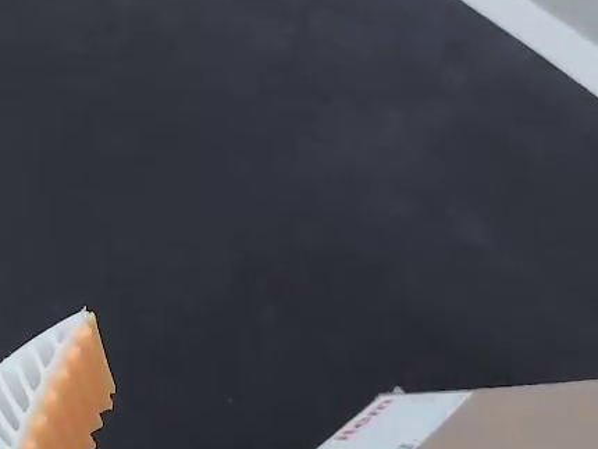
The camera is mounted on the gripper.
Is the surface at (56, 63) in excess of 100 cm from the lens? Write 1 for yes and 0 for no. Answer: 0
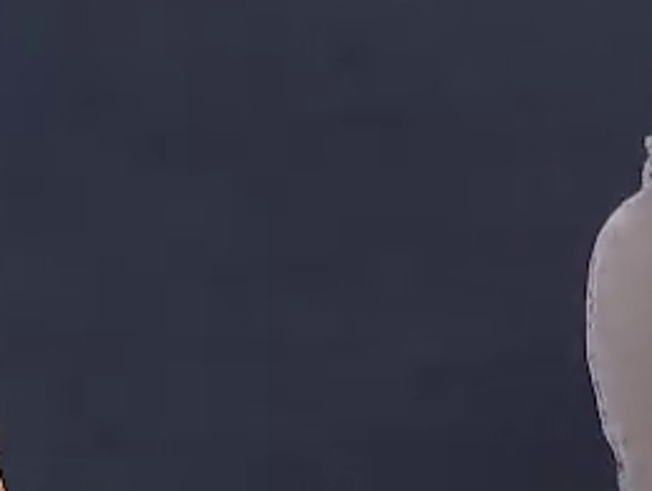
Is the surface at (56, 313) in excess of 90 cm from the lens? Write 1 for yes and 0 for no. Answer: 0
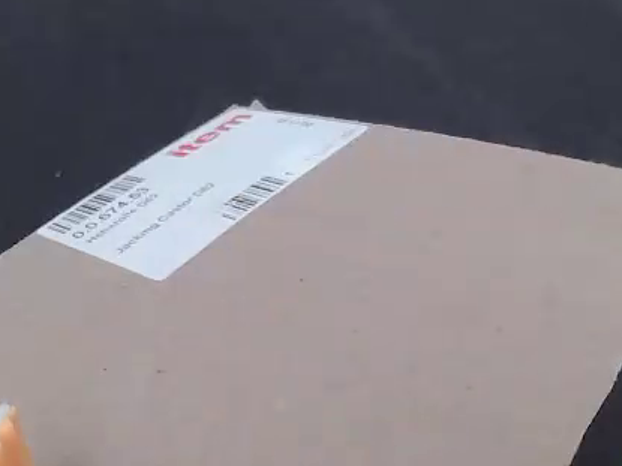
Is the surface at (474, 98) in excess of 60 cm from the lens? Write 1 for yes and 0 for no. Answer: 0
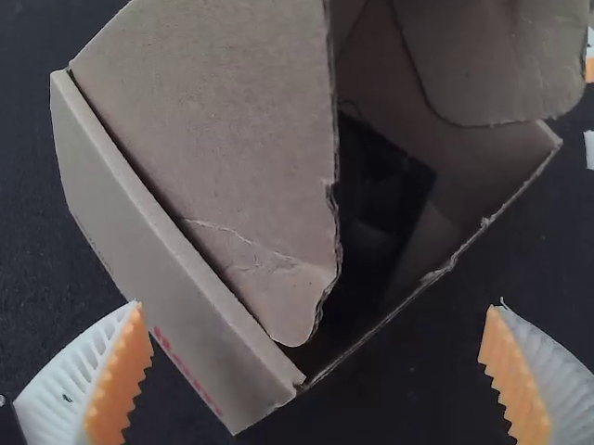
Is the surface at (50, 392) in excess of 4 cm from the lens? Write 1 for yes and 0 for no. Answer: 1
